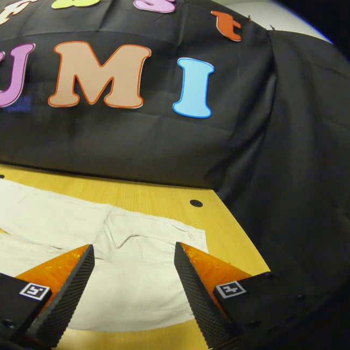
> Give me the range from the camera to the trousers at (32, 219).
(a) 2.1 inches
(b) 7.0 inches
(c) 3.8 inches
(d) 12.7 inches
(d)
> How far from the camera would you say the surface at (228, 245) is?
(a) 12.3 inches
(b) 18.0 inches
(c) 5.7 inches
(d) 8.4 inches
(b)
> The surface at (194, 146) vs the waist at (160, 229): is the first one nearer the camera?
(a) Yes
(b) No
(b)
